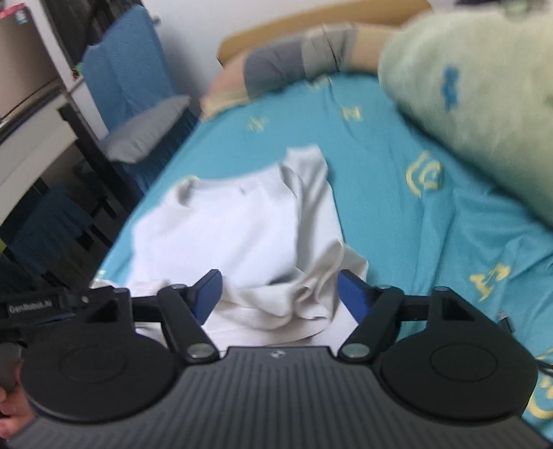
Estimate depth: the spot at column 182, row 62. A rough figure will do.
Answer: approximately 45 in
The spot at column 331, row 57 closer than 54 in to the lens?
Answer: yes
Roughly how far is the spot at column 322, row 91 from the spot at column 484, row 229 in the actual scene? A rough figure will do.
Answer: approximately 19 in
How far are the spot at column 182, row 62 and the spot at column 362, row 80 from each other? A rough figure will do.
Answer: approximately 41 in
